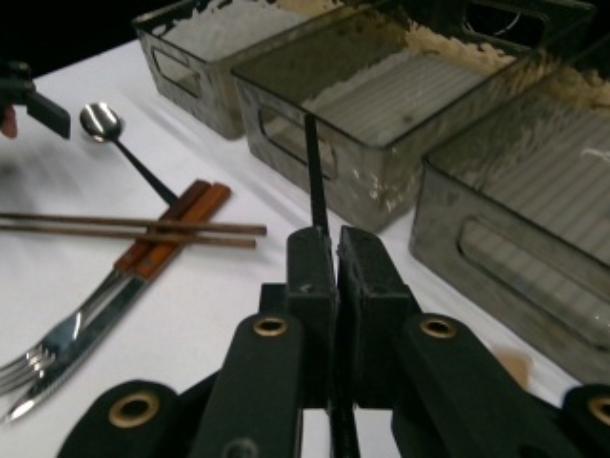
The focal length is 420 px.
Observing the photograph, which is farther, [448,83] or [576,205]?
[448,83]

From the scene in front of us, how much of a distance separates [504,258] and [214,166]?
9.32 inches

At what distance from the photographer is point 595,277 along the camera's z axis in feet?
0.577

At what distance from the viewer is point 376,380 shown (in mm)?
78

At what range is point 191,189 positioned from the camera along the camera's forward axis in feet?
1.071

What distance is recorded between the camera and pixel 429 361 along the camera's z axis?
63 mm

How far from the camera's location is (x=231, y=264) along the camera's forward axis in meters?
0.285

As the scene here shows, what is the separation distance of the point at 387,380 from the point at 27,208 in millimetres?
371

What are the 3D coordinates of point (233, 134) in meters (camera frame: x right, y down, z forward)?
(-0.066, -0.087, 0.378)

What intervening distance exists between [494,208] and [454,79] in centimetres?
26.8

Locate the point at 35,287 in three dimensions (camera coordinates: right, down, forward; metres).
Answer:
(-0.193, 0.042, 0.286)

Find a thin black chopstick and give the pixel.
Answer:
[317,176]

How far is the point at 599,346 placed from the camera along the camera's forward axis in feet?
0.632

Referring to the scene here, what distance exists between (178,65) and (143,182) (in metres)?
0.118

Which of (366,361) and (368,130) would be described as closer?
(366,361)

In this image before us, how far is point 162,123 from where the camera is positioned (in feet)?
1.363

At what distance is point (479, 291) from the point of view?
23.9cm

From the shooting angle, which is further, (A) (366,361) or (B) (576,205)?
(B) (576,205)
